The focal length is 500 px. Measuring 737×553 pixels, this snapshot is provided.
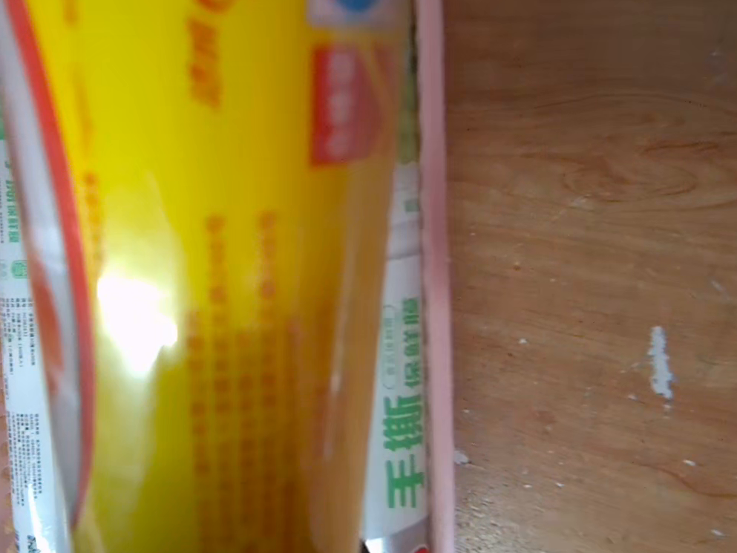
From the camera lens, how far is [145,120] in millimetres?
46

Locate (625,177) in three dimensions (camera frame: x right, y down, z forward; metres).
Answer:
(0.101, -0.038, 0.243)

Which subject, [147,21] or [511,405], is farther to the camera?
[511,405]

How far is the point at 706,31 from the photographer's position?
0.237 meters

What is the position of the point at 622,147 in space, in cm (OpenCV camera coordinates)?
(10.0, -5.0, 24.3)

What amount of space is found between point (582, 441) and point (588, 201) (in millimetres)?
98

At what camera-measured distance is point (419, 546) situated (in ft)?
0.714

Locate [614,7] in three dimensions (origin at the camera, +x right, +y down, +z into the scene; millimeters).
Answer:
(96, -103, 240)

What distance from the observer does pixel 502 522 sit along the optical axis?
0.257 meters

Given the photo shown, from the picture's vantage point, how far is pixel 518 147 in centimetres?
24.8

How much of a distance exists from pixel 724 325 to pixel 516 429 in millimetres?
86

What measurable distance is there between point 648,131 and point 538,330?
0.086m

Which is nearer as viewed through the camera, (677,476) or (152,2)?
(152,2)

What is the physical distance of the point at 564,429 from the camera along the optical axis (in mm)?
251

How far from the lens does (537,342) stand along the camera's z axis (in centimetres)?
25.1

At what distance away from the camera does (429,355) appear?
206mm

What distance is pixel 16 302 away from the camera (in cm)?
23.5

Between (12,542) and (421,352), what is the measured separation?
261mm

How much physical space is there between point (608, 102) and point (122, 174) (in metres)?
0.237

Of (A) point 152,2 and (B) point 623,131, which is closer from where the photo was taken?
(A) point 152,2

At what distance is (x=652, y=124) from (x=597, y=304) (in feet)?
0.234
